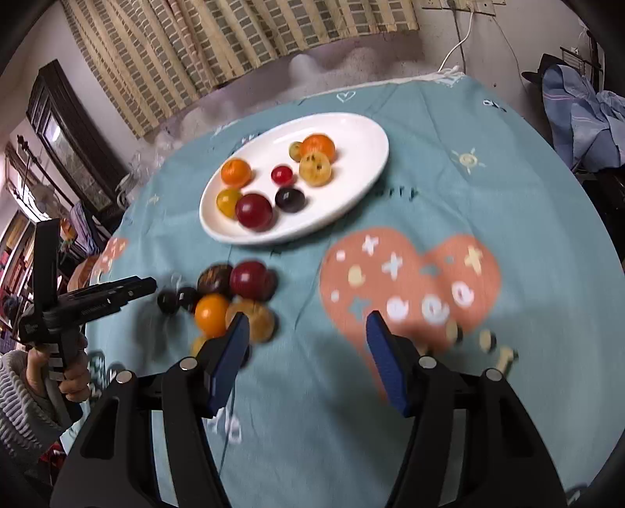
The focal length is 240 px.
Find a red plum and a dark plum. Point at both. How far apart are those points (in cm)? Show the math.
Red plum: at (254, 211), depth ≈ 23.7 cm
Dark plum: at (290, 199), depth ≈ 24.5 cm
Offset in the image plane ≈ 3.8 cm
Depth offset = 24.5 − 23.7 = 0.8 cm
Distance = √(offset in the image plane² + depth offset²) = √(3.8² + 0.8²) = 3.9 cm
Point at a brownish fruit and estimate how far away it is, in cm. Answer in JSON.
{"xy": [256, 318], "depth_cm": 17.9}
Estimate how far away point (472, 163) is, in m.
0.20
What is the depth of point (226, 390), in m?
0.07
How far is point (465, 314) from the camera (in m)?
0.14
